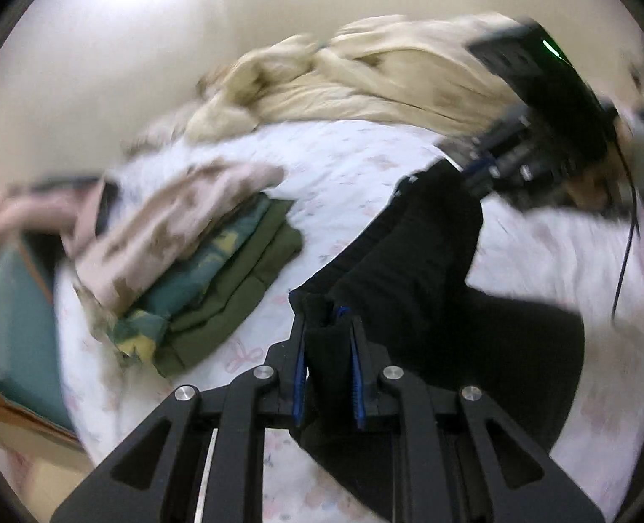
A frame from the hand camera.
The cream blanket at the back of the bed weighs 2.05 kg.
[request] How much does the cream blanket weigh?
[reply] The cream blanket weighs 2.05 kg.
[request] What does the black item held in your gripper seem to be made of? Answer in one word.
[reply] Fabric
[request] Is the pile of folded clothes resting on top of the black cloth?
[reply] No, the folded pile is off to the left of the black cloth.
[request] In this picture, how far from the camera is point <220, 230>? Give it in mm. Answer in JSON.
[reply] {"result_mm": 299}
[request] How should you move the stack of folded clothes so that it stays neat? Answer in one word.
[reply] Gently
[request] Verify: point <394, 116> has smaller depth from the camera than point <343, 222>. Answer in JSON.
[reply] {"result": false}
